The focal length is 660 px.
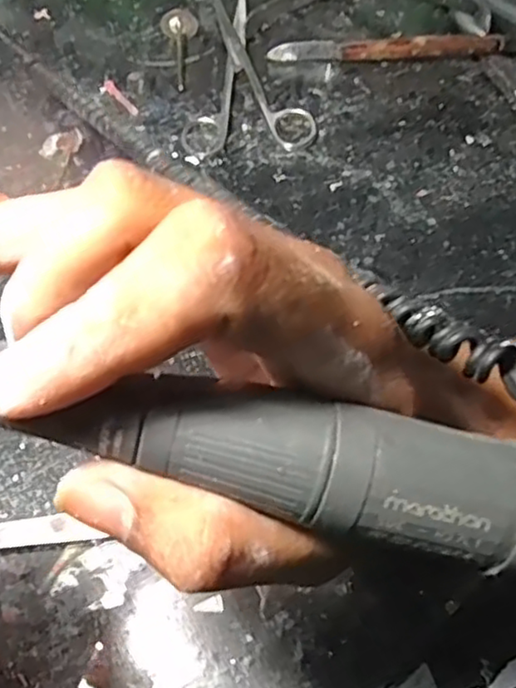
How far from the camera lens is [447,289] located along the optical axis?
316 millimetres

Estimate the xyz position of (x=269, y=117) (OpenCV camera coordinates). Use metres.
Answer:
(0.006, -0.124, 0.376)

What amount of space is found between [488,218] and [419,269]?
0.049m

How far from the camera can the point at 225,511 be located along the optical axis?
128 millimetres

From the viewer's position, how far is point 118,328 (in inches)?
4.28

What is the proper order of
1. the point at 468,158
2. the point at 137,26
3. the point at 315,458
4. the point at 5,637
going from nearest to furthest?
1. the point at 315,458
2. the point at 5,637
3. the point at 468,158
4. the point at 137,26

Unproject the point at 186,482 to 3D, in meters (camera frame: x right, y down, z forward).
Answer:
(-0.014, 0.027, 0.128)

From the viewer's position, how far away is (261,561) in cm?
13.0

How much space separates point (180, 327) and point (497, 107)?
1.099 ft

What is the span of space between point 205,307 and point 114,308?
15mm

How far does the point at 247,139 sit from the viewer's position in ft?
1.223

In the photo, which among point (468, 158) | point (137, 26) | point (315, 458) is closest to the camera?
point (315, 458)

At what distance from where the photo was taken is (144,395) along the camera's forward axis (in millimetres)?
128

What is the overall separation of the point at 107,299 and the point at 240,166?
0.267 m

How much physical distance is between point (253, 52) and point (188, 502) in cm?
35.0

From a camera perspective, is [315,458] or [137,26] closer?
[315,458]

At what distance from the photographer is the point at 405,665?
23.2 cm

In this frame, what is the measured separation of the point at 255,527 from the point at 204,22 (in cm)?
38.2

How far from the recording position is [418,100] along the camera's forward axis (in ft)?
1.270

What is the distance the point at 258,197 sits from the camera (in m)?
0.351

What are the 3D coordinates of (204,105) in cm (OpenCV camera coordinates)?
(-3.1, -13.4, 38.6)

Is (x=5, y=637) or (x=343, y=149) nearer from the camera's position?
(x=5, y=637)

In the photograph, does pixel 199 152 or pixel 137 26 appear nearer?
pixel 199 152
